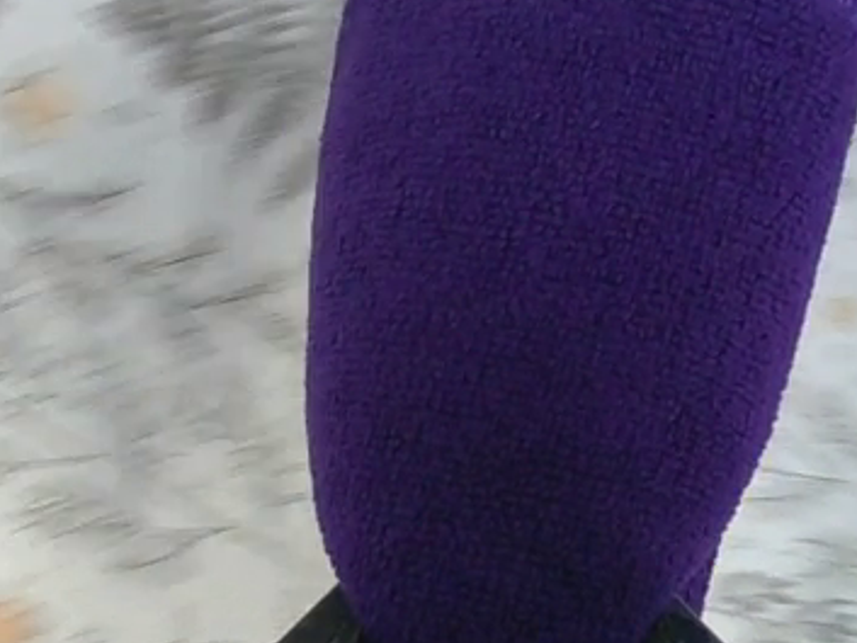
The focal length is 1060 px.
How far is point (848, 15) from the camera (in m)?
0.101
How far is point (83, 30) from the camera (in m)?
0.262
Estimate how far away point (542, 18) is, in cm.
9.3
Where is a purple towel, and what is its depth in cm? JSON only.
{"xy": [574, 304], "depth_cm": 9.7}
